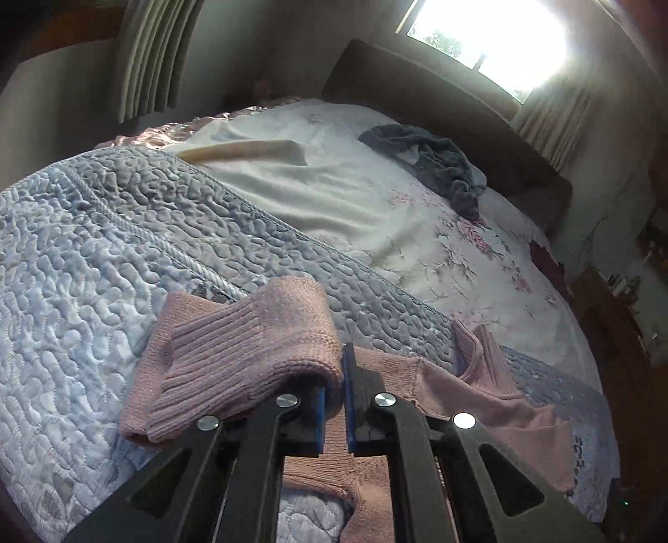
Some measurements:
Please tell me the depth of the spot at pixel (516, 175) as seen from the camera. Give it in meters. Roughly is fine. 1.22 m.
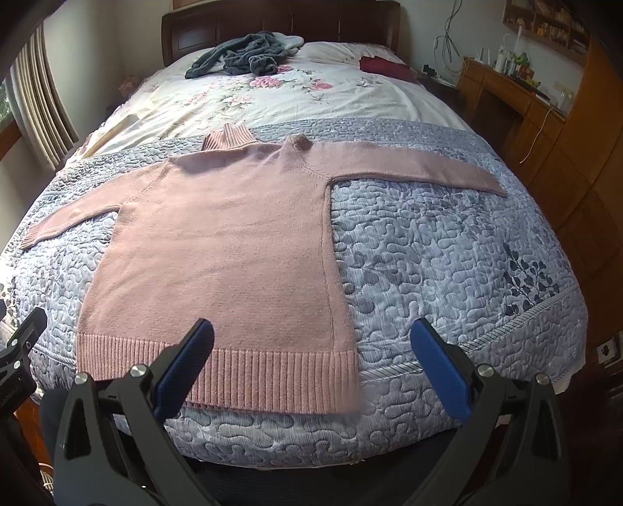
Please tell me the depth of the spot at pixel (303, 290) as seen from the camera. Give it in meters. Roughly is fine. 0.31 m.
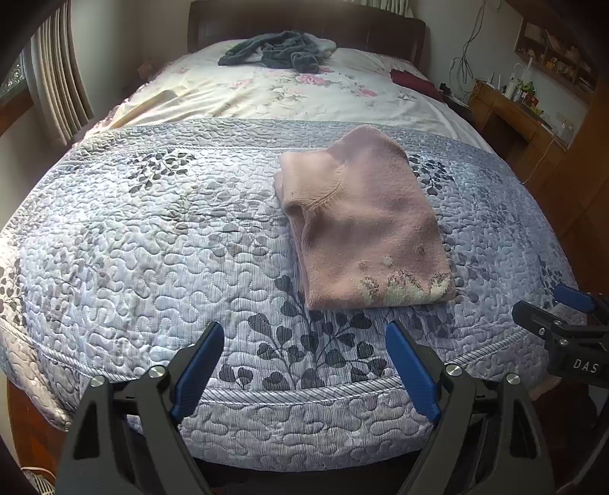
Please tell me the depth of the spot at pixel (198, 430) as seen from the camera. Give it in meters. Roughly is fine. 0.19 m.
